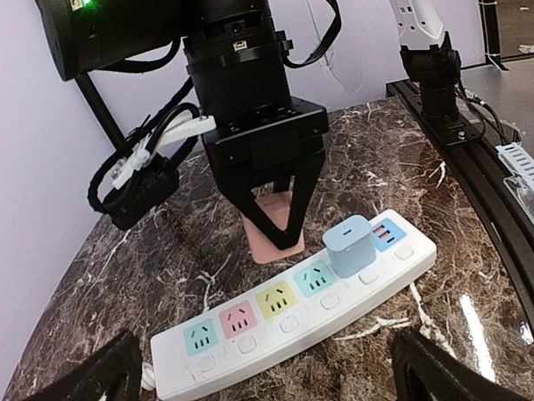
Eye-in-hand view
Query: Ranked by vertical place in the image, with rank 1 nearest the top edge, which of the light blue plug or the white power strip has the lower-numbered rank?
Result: The light blue plug
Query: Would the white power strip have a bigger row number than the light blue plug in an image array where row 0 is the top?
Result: Yes
